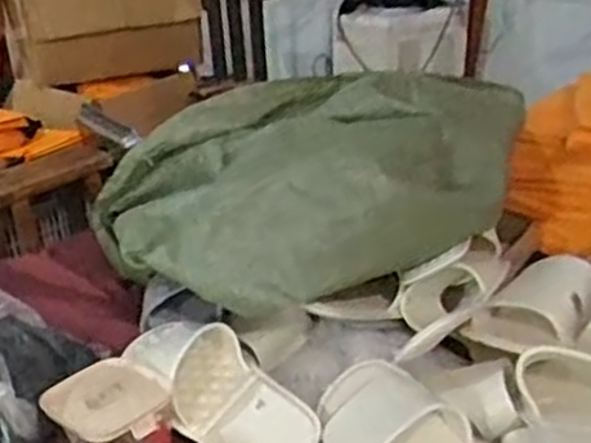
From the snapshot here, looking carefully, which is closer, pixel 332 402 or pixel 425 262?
pixel 332 402

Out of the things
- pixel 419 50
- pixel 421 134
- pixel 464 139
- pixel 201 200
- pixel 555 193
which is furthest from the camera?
pixel 419 50

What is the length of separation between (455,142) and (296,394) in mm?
387

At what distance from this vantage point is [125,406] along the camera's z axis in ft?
2.826

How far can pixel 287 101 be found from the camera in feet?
3.491

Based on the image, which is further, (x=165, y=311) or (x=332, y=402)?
(x=165, y=311)

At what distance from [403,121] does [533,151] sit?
39.4 cm

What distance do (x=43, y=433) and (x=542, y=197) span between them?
814mm

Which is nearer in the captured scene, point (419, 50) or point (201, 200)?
point (201, 200)

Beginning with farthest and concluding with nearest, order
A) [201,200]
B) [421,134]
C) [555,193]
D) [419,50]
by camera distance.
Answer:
1. [419,50]
2. [555,193]
3. [421,134]
4. [201,200]

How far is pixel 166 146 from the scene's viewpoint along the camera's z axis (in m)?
1.021

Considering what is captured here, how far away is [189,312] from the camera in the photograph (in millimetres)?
1052

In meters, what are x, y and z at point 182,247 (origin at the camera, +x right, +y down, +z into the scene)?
(-0.117, 0.027, 0.890)

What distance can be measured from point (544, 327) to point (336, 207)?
0.273 m

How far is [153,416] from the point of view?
855 mm

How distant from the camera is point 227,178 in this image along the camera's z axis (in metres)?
0.938

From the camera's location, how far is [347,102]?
0.979m

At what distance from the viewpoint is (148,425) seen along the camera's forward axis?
33.51 inches

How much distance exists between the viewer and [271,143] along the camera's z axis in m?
0.950

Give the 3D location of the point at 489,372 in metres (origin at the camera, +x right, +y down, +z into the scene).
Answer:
(0.191, 0.150, 0.876)

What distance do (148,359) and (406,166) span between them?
1.168 ft

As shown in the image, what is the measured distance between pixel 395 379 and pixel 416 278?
0.174 metres

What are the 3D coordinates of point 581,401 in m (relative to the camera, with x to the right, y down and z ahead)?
(0.285, 0.180, 0.895)
